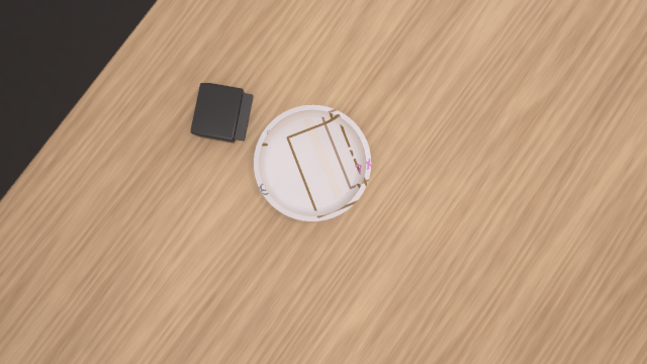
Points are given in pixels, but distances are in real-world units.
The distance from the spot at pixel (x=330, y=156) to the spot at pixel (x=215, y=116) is 8.3 centimeters.
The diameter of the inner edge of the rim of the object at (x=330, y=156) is 7.2 centimeters.
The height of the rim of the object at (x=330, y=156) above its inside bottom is 0.9 centimeters.
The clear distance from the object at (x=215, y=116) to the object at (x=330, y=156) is 1.2 centimeters.
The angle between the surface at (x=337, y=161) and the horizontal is 0°.
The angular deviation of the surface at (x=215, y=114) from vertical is 90°.
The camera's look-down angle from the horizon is 84°.
